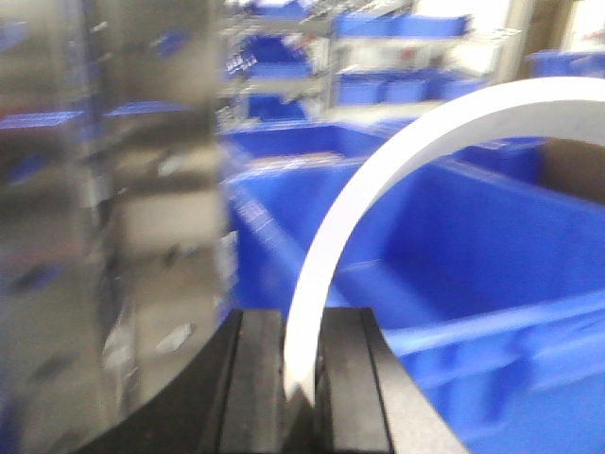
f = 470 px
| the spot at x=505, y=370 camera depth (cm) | 29.0 |
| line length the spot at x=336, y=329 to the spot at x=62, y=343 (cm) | 18.2 |
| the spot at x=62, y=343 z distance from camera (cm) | 23.0 |
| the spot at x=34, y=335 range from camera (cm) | 22.4 |
